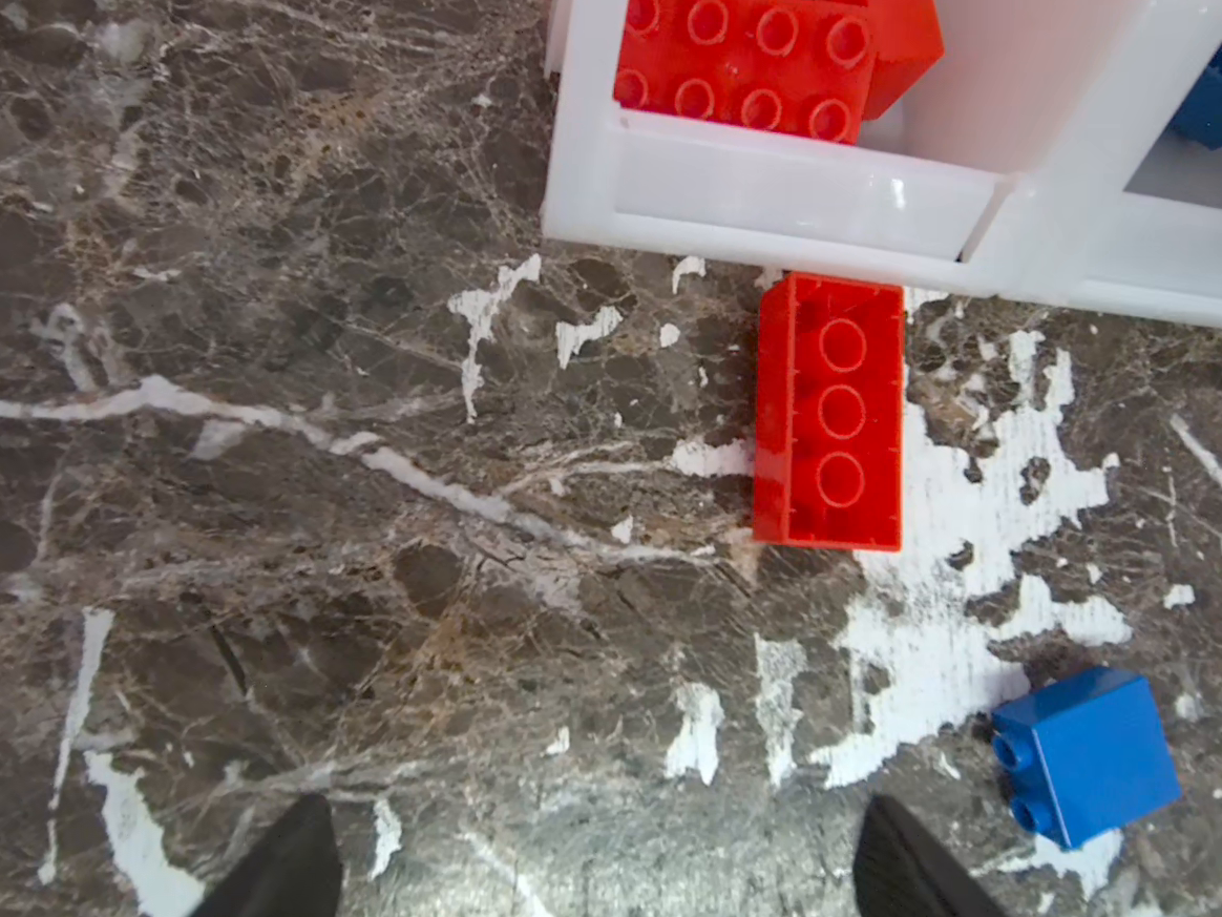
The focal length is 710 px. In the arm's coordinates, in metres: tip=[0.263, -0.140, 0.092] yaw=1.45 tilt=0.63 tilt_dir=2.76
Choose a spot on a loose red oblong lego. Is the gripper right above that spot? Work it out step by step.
Loose red oblong lego: at (828, 414)
Spot straight below the gripper: (520, 700)
Offset right in the image ≈ 0.077 m
Offset up in the image ≈ 0.068 m
Image right, in the arm's axes = (cos(yaw), sin(yaw)) = (cos(1.45), sin(1.45)) = (0.121, 0.993)
Image up, in the arm's axes = (-sin(yaw), cos(yaw)) = (-0.993, 0.121)
Move = offset right × image right + offset up × image up = 0.077 × (0.121, 0.993) + 0.068 × (-0.993, 0.121) = (-0.058, 0.085) m
Goal = tip + move = (0.263, -0.140) + (-0.058, 0.085) = (0.205, -0.055) m
Length of the move = √((-0.058)² + 0.085²) = 0.103 m
Lined up (within 0.02 m)? 0.103 ≥ 0.02, so no
